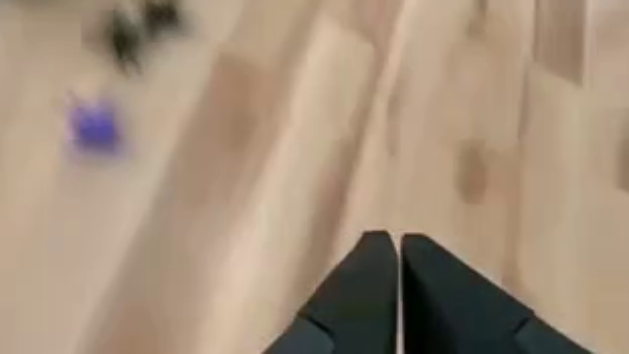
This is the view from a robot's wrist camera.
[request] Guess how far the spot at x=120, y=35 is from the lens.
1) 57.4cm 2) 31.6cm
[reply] 2
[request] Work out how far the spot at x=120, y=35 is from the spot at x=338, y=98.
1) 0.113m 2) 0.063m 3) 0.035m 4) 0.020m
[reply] 1
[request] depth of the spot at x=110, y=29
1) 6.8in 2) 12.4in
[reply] 2
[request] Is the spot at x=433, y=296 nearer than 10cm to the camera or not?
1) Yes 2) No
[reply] 1
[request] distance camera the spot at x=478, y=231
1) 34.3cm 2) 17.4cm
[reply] 1
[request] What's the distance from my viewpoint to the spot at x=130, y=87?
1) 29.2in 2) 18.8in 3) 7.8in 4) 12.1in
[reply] 4
